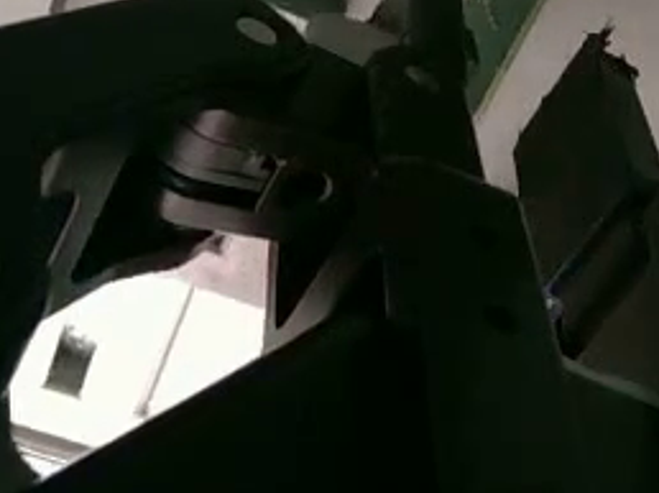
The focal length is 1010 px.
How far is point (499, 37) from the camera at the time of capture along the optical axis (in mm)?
150

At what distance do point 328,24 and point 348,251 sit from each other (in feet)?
0.125

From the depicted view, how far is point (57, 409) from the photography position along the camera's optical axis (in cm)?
26.0

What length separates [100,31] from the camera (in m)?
0.098

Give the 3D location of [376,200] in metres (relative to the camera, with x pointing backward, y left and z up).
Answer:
(-0.092, -0.004, 0.004)

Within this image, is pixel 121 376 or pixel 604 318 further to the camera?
pixel 121 376

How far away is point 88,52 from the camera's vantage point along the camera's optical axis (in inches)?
3.74

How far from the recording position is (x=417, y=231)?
3.41 inches

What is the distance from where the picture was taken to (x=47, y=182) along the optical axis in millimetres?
85

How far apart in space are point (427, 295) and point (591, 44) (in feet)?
0.261

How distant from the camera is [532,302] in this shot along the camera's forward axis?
85mm

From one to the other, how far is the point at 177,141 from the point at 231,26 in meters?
0.015

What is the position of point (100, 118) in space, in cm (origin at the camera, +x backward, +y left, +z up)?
(-8.9, 2.0, 1.1)

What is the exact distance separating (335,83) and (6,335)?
2.12 inches

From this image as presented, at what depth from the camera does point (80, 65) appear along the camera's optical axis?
9.3 cm

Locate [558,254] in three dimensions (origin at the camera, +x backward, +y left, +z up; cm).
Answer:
(-12.9, -2.9, -0.1)

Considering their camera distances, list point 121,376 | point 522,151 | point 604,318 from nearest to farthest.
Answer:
1. point 604,318
2. point 522,151
3. point 121,376

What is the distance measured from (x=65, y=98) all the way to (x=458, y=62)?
5.1 cm

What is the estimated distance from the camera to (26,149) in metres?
0.083

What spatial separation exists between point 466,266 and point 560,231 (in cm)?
4.9

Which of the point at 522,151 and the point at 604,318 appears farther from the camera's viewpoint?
the point at 522,151

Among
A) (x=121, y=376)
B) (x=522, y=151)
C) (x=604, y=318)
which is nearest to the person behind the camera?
(x=604, y=318)
